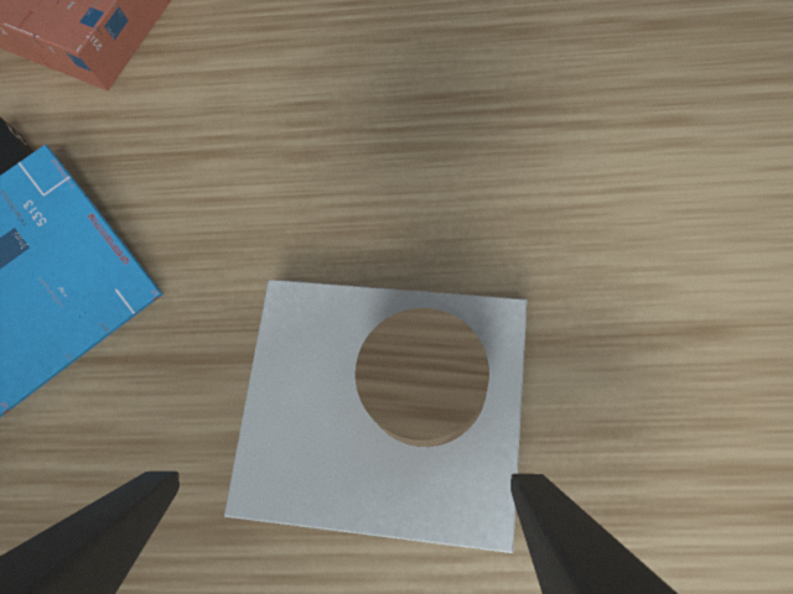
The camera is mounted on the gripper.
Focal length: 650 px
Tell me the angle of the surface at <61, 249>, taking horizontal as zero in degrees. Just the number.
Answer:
11
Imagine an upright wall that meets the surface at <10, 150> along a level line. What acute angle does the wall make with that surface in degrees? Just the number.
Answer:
90
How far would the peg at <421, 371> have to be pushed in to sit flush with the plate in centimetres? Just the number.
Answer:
2
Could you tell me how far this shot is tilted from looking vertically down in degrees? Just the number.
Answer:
19
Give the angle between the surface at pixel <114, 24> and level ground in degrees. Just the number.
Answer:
90
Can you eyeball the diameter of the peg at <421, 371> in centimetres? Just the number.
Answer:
4
